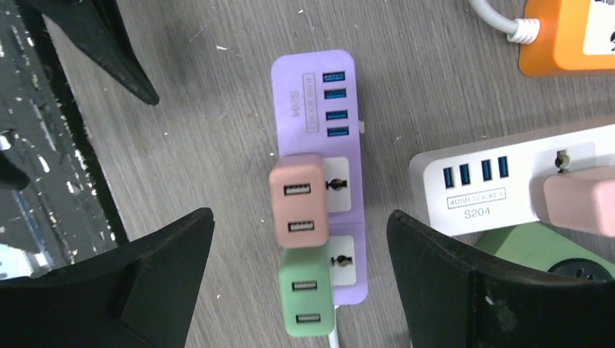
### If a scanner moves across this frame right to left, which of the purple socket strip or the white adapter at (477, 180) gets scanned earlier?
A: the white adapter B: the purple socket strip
A: the white adapter

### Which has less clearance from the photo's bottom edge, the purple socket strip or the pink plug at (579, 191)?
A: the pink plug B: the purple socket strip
A: the pink plug

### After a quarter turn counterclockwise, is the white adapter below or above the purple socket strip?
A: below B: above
B: above

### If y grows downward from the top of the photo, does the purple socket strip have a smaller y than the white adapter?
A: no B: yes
B: yes

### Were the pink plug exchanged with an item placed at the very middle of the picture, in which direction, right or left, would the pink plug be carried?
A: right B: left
B: left

